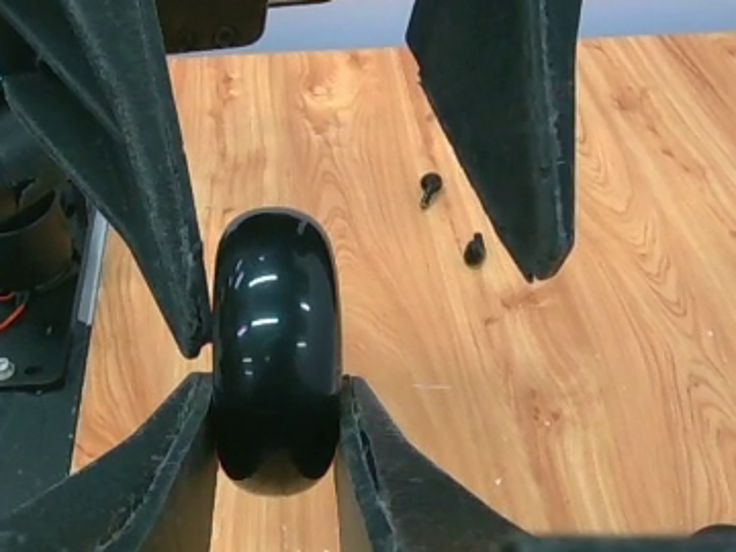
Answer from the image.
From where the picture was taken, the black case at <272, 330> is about 4.7 inches away.
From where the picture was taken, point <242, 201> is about 23.3 inches away.
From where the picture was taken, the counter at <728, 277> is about 21.9 inches away.
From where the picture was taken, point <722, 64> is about 29.4 inches away.
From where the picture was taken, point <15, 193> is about 16.9 inches away.
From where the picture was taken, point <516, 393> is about 19.0 inches away.
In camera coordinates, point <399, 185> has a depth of 24.1 inches.
